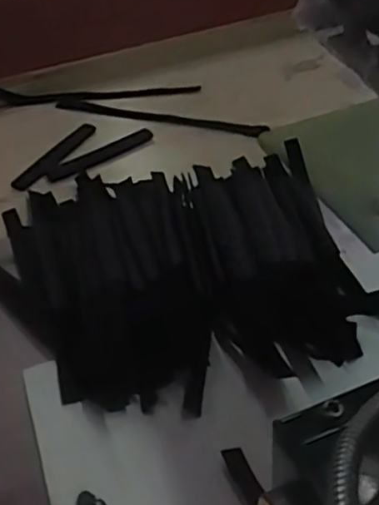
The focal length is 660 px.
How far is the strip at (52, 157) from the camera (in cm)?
66.5
